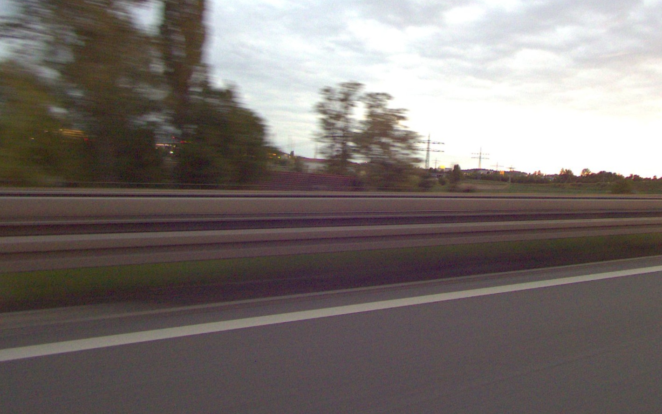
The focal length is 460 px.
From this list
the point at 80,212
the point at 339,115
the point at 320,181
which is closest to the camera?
the point at 80,212

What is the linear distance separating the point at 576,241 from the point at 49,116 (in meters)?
44.9

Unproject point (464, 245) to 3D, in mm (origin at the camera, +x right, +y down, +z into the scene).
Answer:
(2396, 672, 8051)

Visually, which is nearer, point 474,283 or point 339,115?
point 474,283

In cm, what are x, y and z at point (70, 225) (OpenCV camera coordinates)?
(-419, 28, 791)

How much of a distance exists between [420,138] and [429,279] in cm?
4880

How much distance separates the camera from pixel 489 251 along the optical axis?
846 centimetres

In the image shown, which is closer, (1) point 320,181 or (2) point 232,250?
(2) point 232,250

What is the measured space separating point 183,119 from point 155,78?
9.19m

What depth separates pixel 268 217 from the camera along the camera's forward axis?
925 cm

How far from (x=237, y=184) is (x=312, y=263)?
4349 centimetres

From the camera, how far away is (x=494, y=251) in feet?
28.4

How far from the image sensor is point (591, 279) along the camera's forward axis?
7031 millimetres

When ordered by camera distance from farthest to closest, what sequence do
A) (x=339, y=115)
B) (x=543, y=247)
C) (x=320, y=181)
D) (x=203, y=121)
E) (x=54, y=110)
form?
(x=339, y=115) → (x=320, y=181) → (x=203, y=121) → (x=54, y=110) → (x=543, y=247)

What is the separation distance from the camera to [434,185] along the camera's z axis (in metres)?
58.6

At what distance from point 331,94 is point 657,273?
216ft

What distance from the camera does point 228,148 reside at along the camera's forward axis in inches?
1839

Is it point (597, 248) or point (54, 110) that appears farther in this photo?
point (54, 110)

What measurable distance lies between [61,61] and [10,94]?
1450 cm

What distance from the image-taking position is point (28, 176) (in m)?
39.0

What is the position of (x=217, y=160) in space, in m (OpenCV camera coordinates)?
(-11.01, -4.48, 46.42)

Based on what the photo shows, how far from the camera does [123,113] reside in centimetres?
4586

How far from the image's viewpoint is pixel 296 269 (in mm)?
6947
